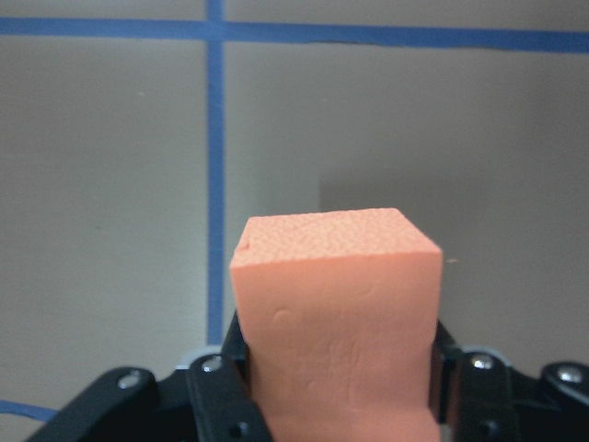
Of the spot at [429, 300] and the spot at [348, 120], the more distant from the viewpoint is the spot at [348, 120].
From the lens, the spot at [457, 146] is about 8.4 inches away.
The scene depth at the spot at [482, 339] is 8.9 inches.
Between the spot at [132, 392] and the spot at [285, 112], the more distant from the lens is the spot at [285, 112].
The depth of the spot at [264, 243] is 5.1 inches.
